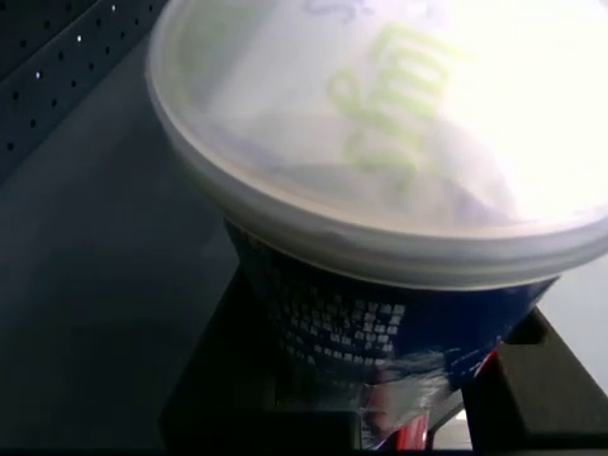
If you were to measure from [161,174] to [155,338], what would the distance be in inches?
4.93

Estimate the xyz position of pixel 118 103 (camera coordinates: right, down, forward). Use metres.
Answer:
(-0.152, -0.103, 0.355)

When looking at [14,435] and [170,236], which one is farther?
[170,236]

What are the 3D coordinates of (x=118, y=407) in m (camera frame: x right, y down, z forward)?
(-0.094, 0.092, 0.218)

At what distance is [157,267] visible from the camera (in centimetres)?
26.5

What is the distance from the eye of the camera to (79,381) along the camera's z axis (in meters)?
0.227

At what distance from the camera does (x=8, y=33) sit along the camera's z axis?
29.0 cm

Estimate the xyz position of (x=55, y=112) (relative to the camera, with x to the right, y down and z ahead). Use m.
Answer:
(-0.191, -0.089, 0.336)

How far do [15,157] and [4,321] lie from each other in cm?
12.7

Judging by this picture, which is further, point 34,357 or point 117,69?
point 117,69

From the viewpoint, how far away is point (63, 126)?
340mm

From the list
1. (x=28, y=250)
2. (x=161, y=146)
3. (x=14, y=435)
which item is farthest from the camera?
(x=161, y=146)

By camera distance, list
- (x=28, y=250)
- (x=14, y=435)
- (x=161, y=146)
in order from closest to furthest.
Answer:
1. (x=14, y=435)
2. (x=28, y=250)
3. (x=161, y=146)

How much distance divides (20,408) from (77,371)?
29 mm

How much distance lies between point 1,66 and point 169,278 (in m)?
0.182

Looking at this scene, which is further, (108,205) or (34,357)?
(108,205)

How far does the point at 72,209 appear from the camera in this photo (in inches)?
11.45

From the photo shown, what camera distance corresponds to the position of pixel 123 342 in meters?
0.239

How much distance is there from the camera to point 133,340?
23.9 cm

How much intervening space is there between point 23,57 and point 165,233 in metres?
0.161

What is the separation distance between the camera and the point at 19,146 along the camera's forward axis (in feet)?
1.028

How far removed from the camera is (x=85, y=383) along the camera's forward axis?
22.6 cm

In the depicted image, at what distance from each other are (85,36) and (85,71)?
2.7 cm
